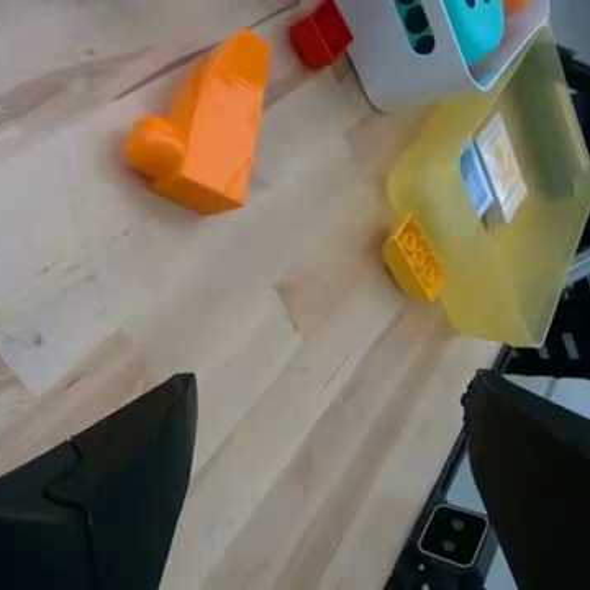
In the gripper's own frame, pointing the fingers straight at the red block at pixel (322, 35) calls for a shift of 0.6 inches right and 3.9 inches up.
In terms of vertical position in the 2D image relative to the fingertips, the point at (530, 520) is further down.
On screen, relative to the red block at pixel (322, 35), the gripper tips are lower.
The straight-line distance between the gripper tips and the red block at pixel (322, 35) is 11.5 inches.
